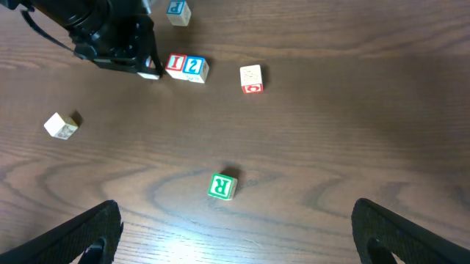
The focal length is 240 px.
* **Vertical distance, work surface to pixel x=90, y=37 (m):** 0.143
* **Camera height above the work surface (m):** 0.343
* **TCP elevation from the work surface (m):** 0.244
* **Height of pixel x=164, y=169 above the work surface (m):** 0.000
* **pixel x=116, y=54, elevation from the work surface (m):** 0.110
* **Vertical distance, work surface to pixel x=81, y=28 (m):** 0.157
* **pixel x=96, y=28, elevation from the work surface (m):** 0.148
